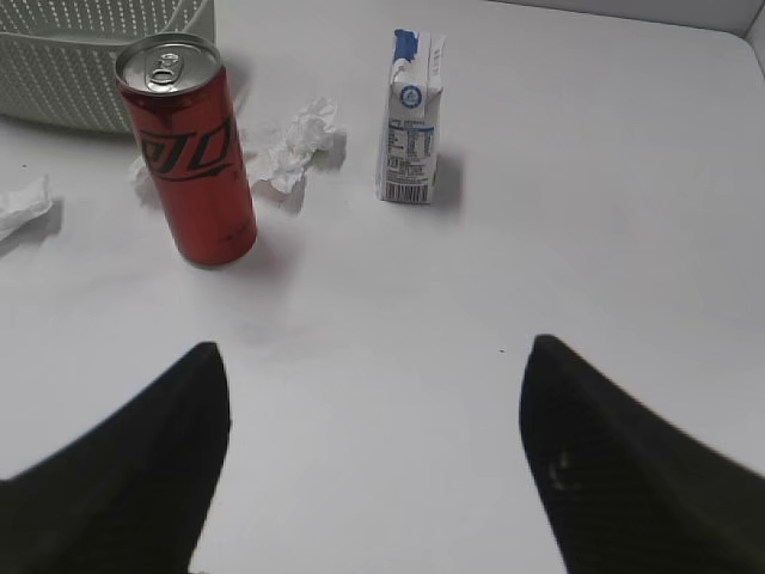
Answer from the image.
Prompt: Would cropping away the left half of the photo leave the part of the basket located at (60, 44) in it?
A: no
B: yes
Response: A

Prompt: Which side of centre, right or left, is the only one the part of the basket located at (60, 44) is absent from?
A: right
B: left
Response: A

